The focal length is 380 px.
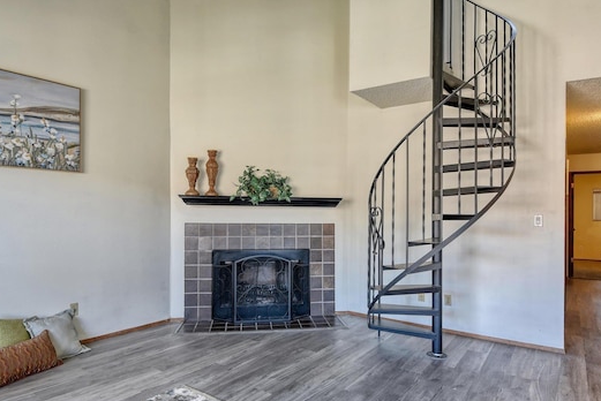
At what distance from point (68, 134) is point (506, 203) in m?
4.09

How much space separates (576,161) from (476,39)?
506cm

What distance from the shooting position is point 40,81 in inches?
135

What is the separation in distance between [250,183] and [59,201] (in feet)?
5.72

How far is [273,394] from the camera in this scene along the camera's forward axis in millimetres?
2598

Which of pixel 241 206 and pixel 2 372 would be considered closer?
pixel 2 372

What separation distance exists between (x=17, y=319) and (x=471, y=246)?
4.01m

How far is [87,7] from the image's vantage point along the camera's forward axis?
3734 millimetres

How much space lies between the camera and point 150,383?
2.82 metres

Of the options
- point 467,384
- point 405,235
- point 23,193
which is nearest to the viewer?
point 467,384

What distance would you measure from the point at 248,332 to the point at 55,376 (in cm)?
164

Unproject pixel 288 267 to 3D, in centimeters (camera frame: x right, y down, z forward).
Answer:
(-13, 78, 444)

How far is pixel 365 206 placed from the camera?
4.54 meters

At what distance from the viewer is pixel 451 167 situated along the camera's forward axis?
3247 mm

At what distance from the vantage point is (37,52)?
11.2 feet

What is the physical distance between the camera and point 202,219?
4.39 meters

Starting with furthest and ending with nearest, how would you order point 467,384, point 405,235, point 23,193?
point 405,235 > point 23,193 > point 467,384

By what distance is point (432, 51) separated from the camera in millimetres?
3465

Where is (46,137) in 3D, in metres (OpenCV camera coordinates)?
(-2.18, -0.54, 3.45)

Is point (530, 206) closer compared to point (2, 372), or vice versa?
point (2, 372)

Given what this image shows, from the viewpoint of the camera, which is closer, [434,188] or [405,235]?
[434,188]

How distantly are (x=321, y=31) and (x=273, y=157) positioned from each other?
162 cm

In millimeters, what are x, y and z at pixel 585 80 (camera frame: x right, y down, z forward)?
(2471, -1044, 3209)
